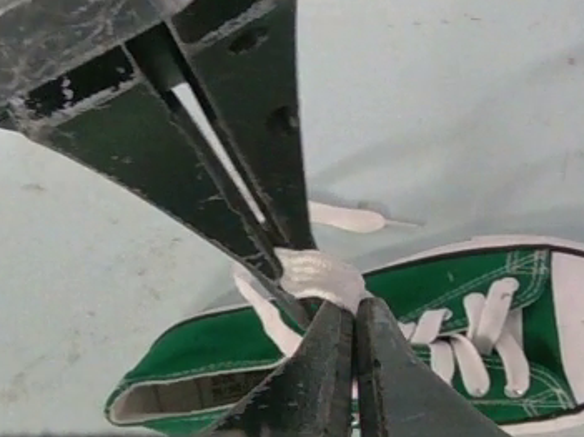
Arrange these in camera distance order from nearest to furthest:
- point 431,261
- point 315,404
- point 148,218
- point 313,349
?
1. point 315,404
2. point 313,349
3. point 431,261
4. point 148,218

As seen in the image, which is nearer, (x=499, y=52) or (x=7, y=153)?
(x=499, y=52)

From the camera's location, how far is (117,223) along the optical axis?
0.41 meters

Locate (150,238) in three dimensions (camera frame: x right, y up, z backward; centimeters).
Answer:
(-7.7, -1.1, -40.7)

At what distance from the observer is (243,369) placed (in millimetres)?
331

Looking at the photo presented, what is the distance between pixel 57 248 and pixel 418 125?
0.21 m

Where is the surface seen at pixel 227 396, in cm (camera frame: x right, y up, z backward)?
(-2.9, -8.1, -32.8)

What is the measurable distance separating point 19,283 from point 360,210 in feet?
0.65

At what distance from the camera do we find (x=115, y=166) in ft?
0.46

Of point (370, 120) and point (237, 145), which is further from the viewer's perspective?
point (370, 120)

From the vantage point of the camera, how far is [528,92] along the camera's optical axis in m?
0.38

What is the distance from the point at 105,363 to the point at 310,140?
166mm

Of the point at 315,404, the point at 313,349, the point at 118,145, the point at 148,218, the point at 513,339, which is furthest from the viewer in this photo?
the point at 148,218

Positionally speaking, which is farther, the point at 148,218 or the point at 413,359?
the point at 148,218

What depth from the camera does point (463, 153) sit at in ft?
1.24

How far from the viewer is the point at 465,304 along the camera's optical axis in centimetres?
32.4

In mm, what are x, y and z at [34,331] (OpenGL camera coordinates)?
(-143, -63, -413)

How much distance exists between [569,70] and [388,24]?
102 mm

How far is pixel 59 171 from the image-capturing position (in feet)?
1.39

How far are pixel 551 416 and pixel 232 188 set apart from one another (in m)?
0.22

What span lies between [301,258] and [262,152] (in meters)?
0.04

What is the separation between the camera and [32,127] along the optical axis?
12.0cm

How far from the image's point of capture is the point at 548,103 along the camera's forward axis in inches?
14.62
